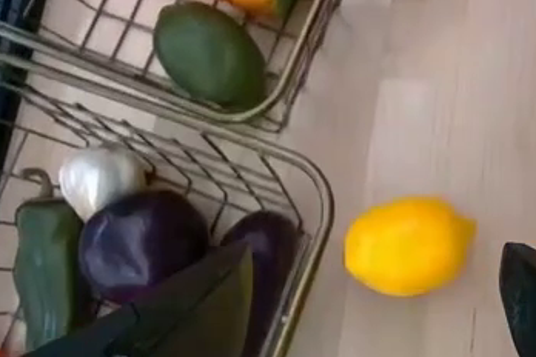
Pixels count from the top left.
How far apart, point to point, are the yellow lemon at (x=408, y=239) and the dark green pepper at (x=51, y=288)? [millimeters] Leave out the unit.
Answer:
200
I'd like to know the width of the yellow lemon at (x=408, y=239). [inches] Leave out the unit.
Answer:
2.5
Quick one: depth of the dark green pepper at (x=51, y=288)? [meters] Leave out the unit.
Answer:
0.277
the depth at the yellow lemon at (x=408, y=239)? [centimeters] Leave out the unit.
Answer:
25.0
